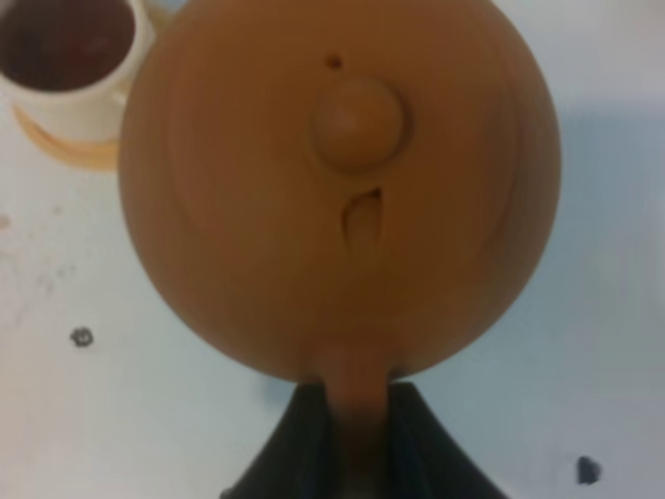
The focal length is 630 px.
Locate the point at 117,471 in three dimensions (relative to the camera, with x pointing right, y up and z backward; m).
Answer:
(-0.072, -0.073, -0.212)

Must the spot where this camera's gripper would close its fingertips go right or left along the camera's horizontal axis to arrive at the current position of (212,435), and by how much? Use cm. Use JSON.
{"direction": "left", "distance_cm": 4.4}

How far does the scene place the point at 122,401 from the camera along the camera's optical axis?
8.56 inches

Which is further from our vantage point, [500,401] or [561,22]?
[561,22]

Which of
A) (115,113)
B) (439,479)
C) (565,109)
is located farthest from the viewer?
(565,109)

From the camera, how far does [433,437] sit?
95 mm

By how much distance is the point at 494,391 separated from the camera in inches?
8.80

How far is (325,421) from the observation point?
0.332 feet

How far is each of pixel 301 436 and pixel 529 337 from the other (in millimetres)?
154

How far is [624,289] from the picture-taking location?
0.769ft

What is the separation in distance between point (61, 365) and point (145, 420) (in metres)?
0.035

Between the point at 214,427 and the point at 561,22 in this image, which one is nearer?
the point at 214,427

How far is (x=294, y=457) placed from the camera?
0.089 m

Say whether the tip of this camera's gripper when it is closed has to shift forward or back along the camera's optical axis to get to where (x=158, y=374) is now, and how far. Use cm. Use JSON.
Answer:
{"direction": "forward", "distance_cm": 10.0}

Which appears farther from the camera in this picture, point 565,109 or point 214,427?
point 565,109

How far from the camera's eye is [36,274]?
0.225 m

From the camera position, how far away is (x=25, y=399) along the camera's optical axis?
21.6cm

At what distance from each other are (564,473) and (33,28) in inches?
9.14

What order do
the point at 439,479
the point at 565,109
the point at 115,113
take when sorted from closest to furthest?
the point at 439,479 → the point at 115,113 → the point at 565,109

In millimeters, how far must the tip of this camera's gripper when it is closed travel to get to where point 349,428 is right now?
16

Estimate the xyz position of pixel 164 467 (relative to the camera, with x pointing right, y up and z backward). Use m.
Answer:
(-0.057, -0.072, -0.213)

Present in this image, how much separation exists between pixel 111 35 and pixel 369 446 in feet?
0.560

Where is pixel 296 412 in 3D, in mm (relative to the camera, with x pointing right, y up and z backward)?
(-6, -26, -102)

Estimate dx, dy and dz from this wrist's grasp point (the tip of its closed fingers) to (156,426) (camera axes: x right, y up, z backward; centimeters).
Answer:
(-6.3, -3.0, -9.6)

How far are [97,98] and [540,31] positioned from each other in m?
0.172

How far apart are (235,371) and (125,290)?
0.160 feet

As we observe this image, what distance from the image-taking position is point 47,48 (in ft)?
0.699
